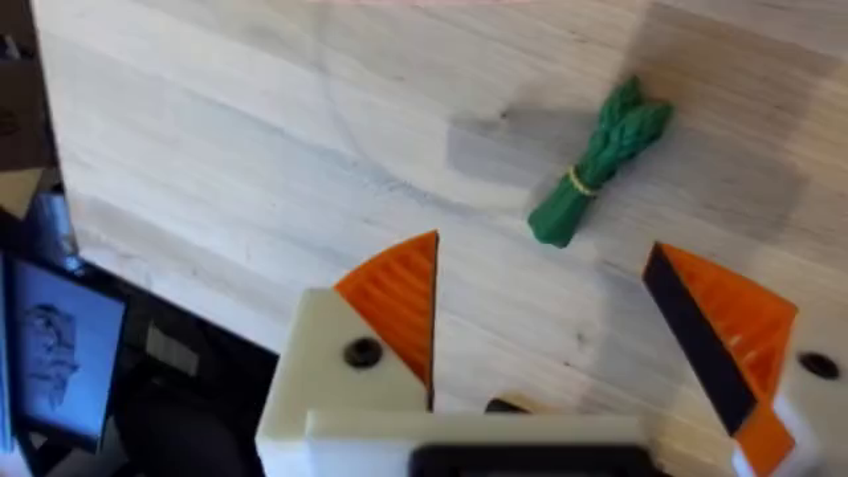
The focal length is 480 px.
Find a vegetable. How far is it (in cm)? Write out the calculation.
Pixel: (599, 162)
Endpoints: (537, 239), (646, 101)
Apparent size = √((646 - 537)² + (239 - 101)²) = 176 px
True size ≈ 9.1 cm
Depth = focal length × true size / apparent size = 480 × 9.1 / 176 = 24.8 cm
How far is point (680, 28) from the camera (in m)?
0.232
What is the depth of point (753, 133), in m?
0.241
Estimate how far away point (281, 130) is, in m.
0.343
